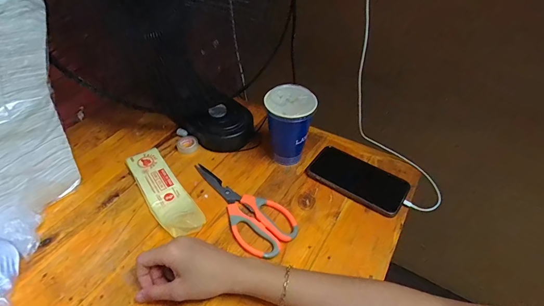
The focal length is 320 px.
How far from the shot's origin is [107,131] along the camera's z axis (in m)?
0.596

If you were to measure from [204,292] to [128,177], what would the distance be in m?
0.255

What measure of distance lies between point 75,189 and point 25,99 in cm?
15.9

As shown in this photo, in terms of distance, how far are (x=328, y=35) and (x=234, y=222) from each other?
0.333m

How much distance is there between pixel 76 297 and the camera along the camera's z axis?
379mm

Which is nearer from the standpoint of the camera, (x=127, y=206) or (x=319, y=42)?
(x=127, y=206)

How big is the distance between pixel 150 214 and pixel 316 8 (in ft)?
1.337

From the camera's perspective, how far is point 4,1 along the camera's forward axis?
33.3 centimetres

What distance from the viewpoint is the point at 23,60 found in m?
0.374

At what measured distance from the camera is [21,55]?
37.1 centimetres

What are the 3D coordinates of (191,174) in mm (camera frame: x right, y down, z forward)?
(-133, 35, 523)

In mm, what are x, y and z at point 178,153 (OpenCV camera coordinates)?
(-164, 1, 555)

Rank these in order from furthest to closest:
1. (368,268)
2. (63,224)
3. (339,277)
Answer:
(63,224)
(368,268)
(339,277)

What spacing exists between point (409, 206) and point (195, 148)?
0.364 metres

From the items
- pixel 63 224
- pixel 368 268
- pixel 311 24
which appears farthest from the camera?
pixel 311 24

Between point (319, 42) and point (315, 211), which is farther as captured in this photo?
point (319, 42)

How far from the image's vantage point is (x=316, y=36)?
1.797ft

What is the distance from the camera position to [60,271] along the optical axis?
40.0 centimetres

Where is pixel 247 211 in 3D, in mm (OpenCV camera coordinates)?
(-36, 86, 464)

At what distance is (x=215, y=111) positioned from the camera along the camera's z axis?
0.568 meters

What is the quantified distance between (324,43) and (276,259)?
0.362m

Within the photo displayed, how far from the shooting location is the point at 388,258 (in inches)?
16.60

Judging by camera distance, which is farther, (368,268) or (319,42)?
(319,42)
